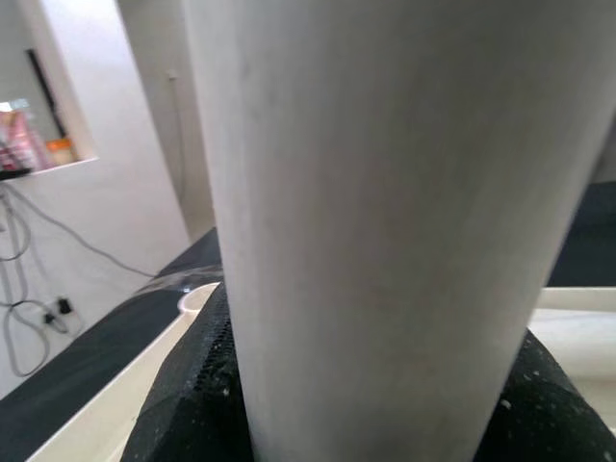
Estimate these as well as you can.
[INFO] the spot at 73,425/the spot at 223,337 closer to camera: the spot at 223,337
[INFO] the spot at 316,220 observed depth: 5.1cm
[INFO] range to the spot at 528,23: 4.0cm
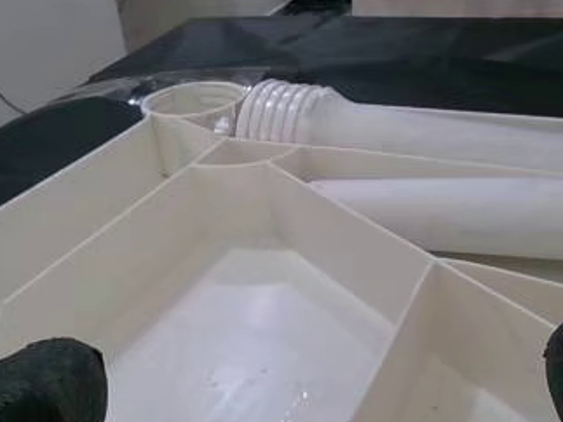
[INFO] the spot at 222,140/the spot at 44,307 closer to camera: the spot at 44,307
[INFO] the spot at 143,251 observed depth: 27.4cm
[INFO] range to the spot at 412,203: 26.1cm
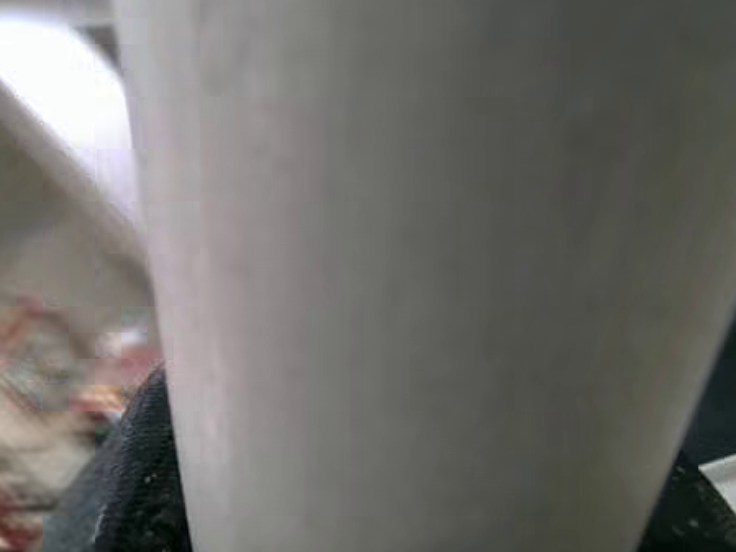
[INFO] the spot at 718,89 observed depth: 4.7cm
[INFO] range to the spot at 254,551: 5.5cm
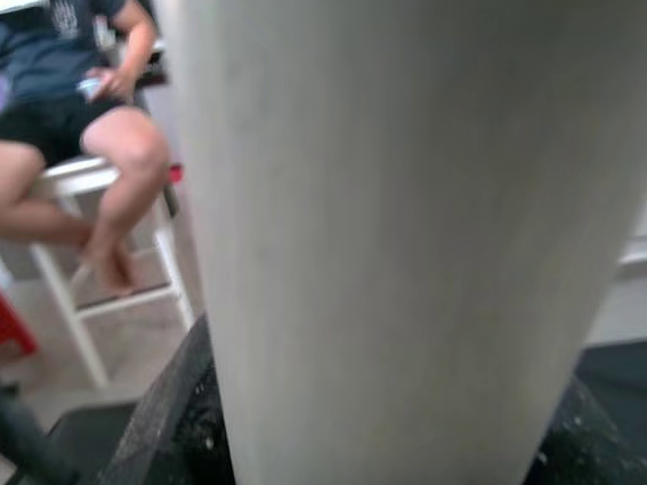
[INFO] the spot at 542,259 observed depth: 5.1cm
[INFO] range to the spot at 247,481: 6.1cm
